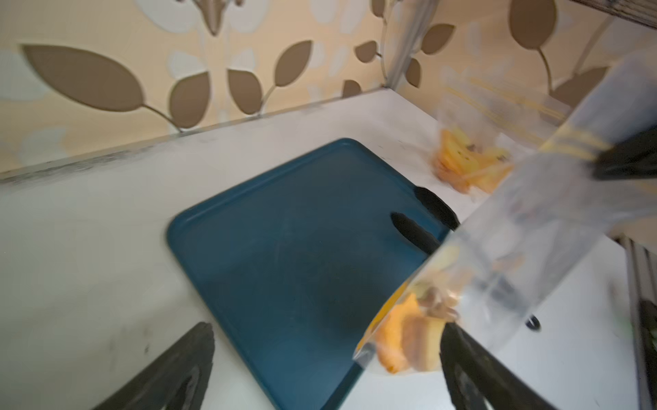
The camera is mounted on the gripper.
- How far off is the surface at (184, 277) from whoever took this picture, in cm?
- 25.5 centimetres or so.
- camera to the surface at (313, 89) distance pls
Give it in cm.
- The camera is 57.4 centimetres from the surface at (313, 89).
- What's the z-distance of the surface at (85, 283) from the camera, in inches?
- It's about 9.0 inches away.
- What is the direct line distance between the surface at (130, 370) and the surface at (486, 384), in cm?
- I'd say 26.8 centimetres.
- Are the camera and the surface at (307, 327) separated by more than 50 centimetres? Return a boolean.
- false
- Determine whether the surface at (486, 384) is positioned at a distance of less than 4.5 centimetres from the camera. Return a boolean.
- false
